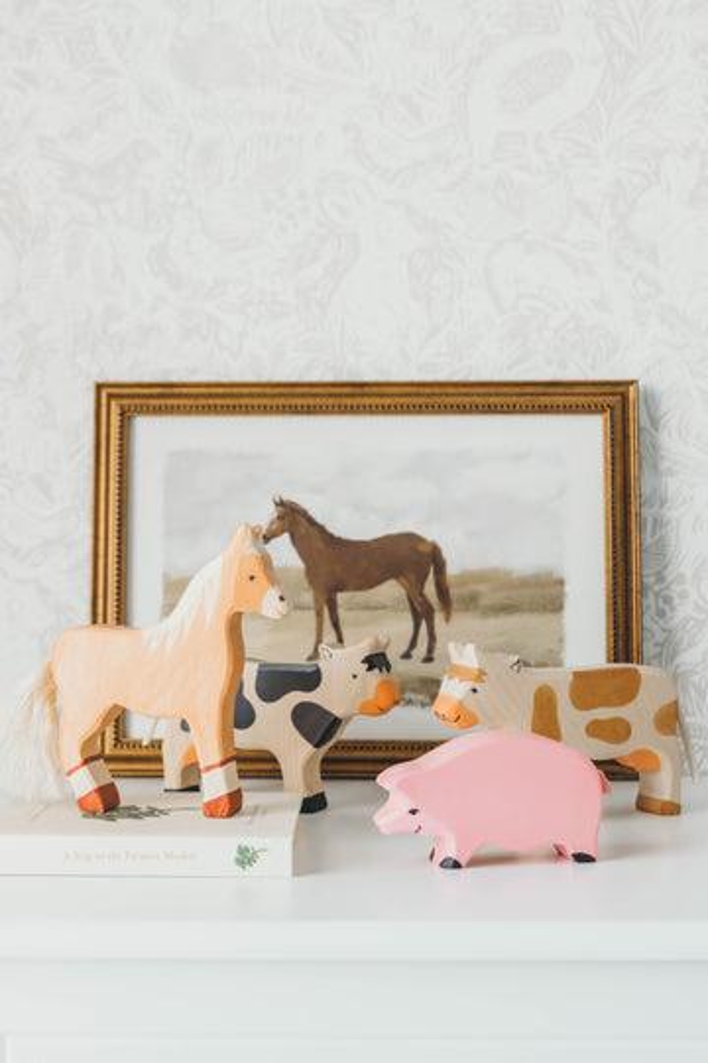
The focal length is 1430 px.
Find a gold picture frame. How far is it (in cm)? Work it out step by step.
Position in the image: (358, 404)
Endpoints: (95, 530), (638, 475)
Span in pixels = √((638 − 95)² + (530 − 475)²) = 546 px
Actual span ≈ 35.6 cm
Depth = focal length × actual span / span in pixels = 1430 × 35.6 / 546 = 93.2 cm
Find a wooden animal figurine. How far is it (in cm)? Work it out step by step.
Position in the image: (577, 713)
Endpoints: (449, 672), (691, 750)
Span in pixels = √((691 − 449)² + (750 − 672)²) = 254 px
Actual span ≈ 14.9 cm
Depth = focal length × actual span / span in pixels = 1430 × 14.9 / 254 = 83.9 cm
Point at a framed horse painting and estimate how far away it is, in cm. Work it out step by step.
Position in the image: (376, 526)
Endpoints: (97, 518), (636, 534)
Span in pixels = √((636 − 97)² + (534 − 518)²) = 539 px
Actual span ≈ 35.3 cm
Depth = focal length × actual span / span in pixels = 1430 × 35.3 / 539 = 93.7 cm
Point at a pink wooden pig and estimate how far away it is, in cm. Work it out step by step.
Position in the image: (496, 798)
Endpoints: (390, 796), (608, 792)
Span in pixels = √((608 − 390)² + (796 − 792)²) = 218 px
Actual span ≈ 11.6 cm
Depth = focal length × actual span / span in pixels = 1430 × 11.6 / 218 = 76.1 cm
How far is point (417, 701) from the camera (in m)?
0.928
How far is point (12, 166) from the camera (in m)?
0.961
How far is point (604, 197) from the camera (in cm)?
95.4
